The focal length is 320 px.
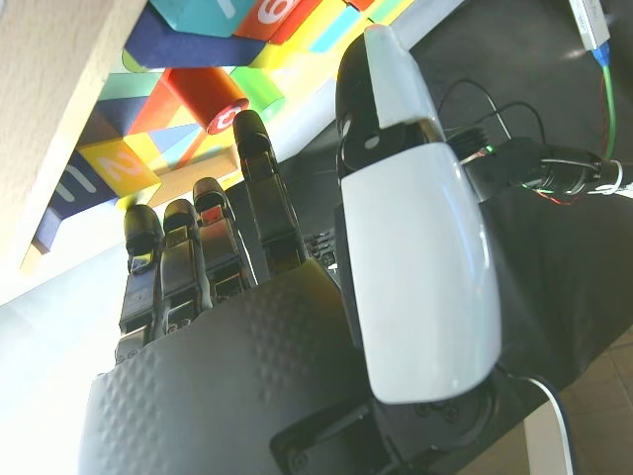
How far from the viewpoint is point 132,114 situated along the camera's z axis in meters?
0.156

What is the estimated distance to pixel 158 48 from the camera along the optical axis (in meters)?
0.092

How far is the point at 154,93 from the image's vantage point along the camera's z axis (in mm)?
155

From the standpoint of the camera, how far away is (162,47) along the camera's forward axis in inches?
3.64

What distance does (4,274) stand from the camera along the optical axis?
129 millimetres
